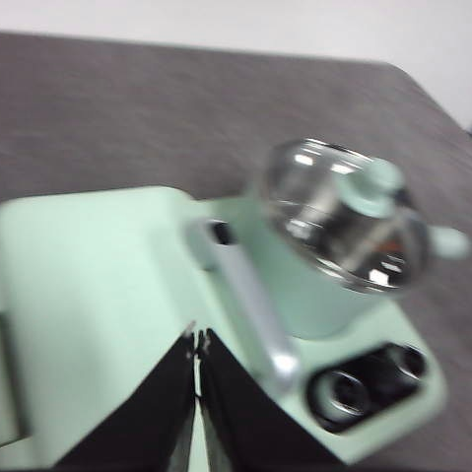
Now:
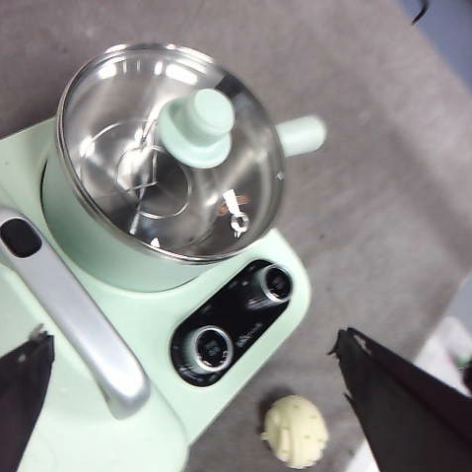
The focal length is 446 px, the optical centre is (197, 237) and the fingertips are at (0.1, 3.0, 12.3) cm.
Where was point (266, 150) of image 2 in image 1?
[409, 222]
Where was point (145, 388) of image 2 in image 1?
[296, 373]
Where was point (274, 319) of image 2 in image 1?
[408, 397]
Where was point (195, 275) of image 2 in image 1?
[340, 326]
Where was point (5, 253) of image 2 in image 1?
[206, 245]
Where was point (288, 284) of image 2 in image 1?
[422, 365]
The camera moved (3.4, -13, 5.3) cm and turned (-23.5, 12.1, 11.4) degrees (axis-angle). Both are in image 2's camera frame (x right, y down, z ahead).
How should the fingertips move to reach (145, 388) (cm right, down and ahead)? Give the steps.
Same point in image 1: (296, 373)
Lens distortion: small
Without the rotation = (296, 373) rotated by (23.5, -12.1, -11.4) degrees = (204, 174)
Parallax in y = 174 - 388 = -214 px
Pixels from centre = 174 - 237 = -63 px
Depth = (focal length × move down - pixels from centre × move ahead) / parallax = (446 × (-13) - (-63) × 5.3) / (-214) = (-5798 - (-333.9)) / (-214) = -5464.1 / (-214) = 25.5 cm
Right of the camera = (x - centre x) × depth / focal length = (145 - 197) × 25.5 / 446 = -3.0 cm
Down from the camera = (y - centre y) × depth / focal length = (388 - 237) × 25.5 / 446 = 8.6 cm
Offset = (right, down, depth) - fingertips = (-3.0, 8.6, 25.5) - (0.1, 3.0, 12.3) = (-3.1, 5.6, 13.2) cm
Is that point where the fingertips would close? no
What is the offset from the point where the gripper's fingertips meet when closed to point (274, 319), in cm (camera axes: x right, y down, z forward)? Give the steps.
Same point in image 1: (408, 397)
Lens distortion: small
Without the rotation = (408, 397) rotated by (23.5, -12.1, -11.4) degrees = (302, 173)
Parallax in y = 173 - 319 = -146 px
Pixels from centre = 173 - 237 = -64 px
Depth = (focal length × move down - pixels from centre × move ahead) / parallax = (446 × (-13) - (-64) × 5.3) / (-146) = (-5798 - (-339.2)) / (-146) = -5458.8 / (-146) = 37.4 cm
Right of the camera = (x - centre x) × depth / focal length = (274 - 197) × 37.4 / 446 = 6.5 cm
Down from the camera = (y - centre y) × depth / focal length = (319 - 237) × 37.4 / 446 = 6.9 cm
Offset = (right, down, depth) - fingertips = (6.5, 6.9, 37.4) - (0.1, 3.0, 12.3) = (6.4, 3.9, 25.1) cm
Is that point where the fingertips would close? no
